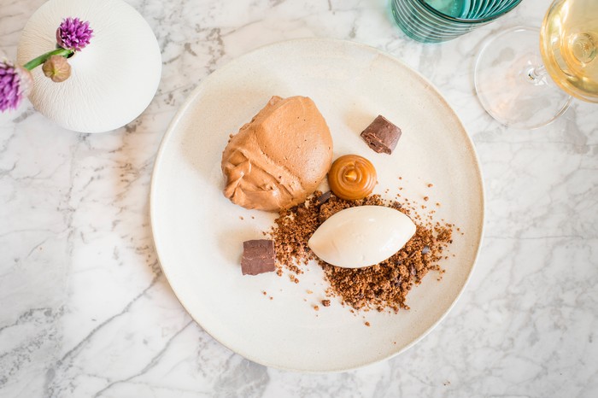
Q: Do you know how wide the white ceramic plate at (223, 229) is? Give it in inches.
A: 9.9 in
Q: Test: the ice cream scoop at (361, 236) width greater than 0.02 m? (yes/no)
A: Yes
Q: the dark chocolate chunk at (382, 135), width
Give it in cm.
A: 2.5 cm
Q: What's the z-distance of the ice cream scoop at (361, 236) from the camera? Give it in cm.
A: 43.6 cm
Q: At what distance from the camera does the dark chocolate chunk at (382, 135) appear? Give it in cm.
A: 44.9 cm
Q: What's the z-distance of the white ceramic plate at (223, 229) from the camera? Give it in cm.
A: 45.7 cm
